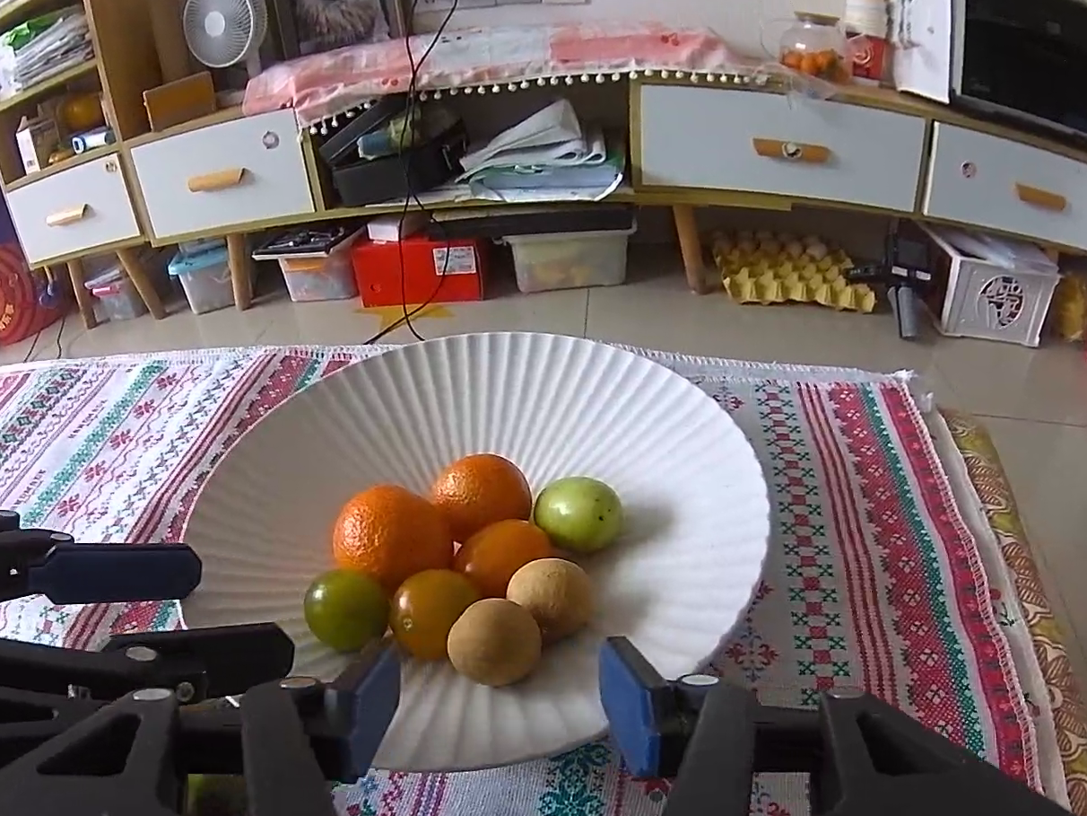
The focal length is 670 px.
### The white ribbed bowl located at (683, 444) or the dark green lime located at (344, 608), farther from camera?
The white ribbed bowl

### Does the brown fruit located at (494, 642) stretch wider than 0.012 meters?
Yes

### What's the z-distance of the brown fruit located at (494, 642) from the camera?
181 millimeters

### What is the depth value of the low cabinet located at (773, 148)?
868 millimeters

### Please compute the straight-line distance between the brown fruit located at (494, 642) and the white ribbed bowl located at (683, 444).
118 millimeters

